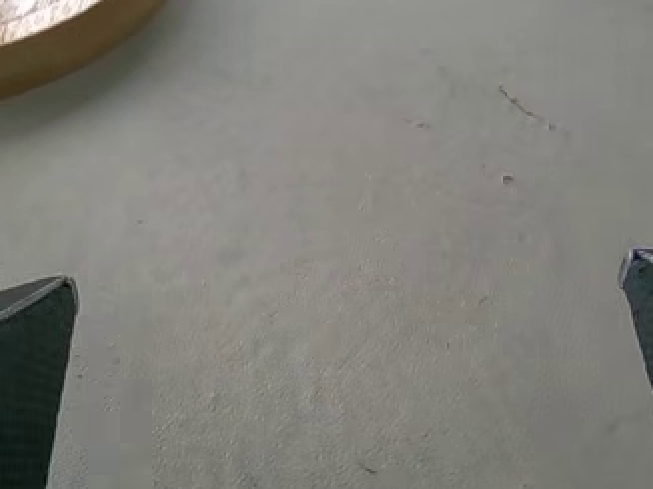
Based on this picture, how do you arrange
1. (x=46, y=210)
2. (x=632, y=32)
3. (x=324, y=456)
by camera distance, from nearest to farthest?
(x=324, y=456) < (x=46, y=210) < (x=632, y=32)

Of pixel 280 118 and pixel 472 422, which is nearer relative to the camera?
pixel 472 422

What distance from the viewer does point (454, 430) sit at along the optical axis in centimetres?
13.1

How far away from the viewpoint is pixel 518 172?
0.555 feet

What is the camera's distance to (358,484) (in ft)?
0.41

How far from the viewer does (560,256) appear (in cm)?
15.5

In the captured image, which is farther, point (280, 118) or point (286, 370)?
point (280, 118)

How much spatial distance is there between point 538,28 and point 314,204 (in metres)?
0.08

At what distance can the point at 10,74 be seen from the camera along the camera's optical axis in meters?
0.17

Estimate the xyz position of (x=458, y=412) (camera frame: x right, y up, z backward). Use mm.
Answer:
(22, -28, -133)

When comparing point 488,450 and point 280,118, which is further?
point 280,118

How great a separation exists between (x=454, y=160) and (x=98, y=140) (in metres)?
0.08

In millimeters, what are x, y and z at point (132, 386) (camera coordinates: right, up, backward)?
(-33, -24, -132)

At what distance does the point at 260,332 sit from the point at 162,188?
0.04m

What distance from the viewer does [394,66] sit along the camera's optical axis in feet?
0.62

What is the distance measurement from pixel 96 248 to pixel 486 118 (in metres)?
0.09

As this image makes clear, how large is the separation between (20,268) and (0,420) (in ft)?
0.25

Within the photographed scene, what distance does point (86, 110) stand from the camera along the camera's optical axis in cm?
17.5

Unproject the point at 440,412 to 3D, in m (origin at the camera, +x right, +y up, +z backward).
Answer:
(0.019, -0.028, -0.133)

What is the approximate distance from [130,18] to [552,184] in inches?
4.16

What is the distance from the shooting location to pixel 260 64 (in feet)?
0.62

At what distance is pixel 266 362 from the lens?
13.7cm

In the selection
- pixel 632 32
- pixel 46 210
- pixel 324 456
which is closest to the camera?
pixel 324 456
